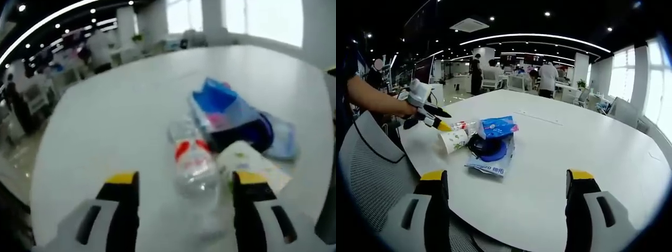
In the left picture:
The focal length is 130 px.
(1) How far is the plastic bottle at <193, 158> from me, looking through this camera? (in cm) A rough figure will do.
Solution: ~14 cm
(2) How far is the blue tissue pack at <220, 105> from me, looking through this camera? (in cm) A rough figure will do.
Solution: ~21 cm
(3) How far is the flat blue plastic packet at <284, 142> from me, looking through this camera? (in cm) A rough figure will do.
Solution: ~17 cm
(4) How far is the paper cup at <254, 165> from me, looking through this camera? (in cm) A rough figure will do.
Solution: ~11 cm
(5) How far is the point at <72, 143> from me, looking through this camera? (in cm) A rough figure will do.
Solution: ~28 cm
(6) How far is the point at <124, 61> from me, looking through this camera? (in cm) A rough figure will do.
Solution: ~265 cm
